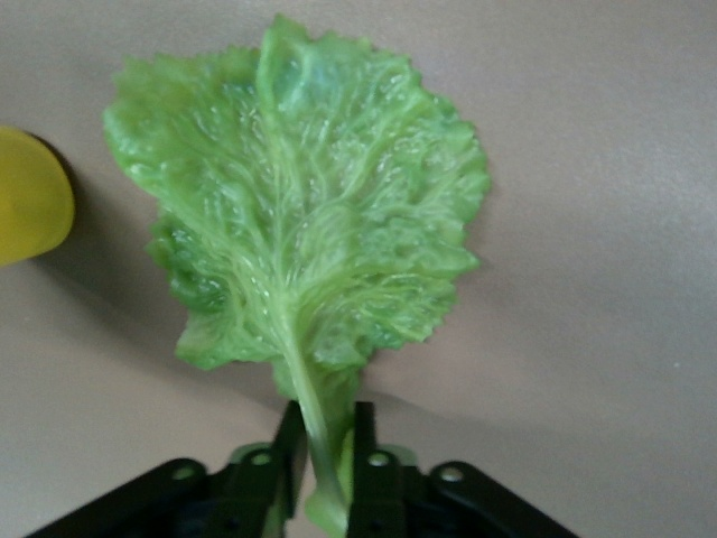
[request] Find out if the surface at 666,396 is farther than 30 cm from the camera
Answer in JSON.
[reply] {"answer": false}
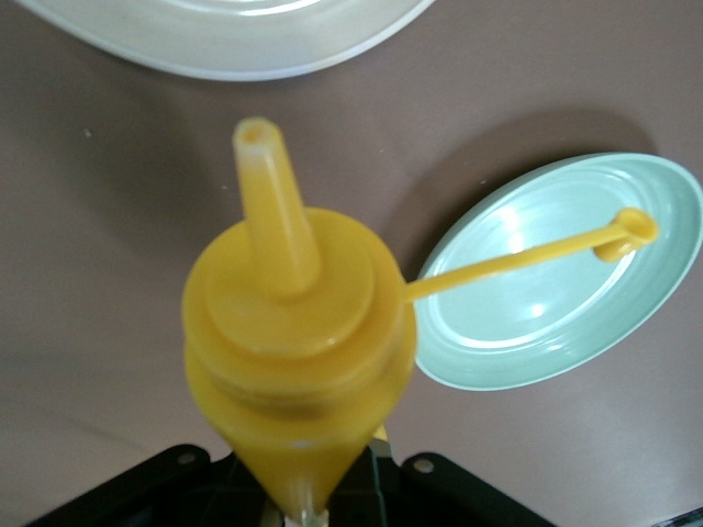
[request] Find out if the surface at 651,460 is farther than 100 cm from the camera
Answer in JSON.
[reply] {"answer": false}
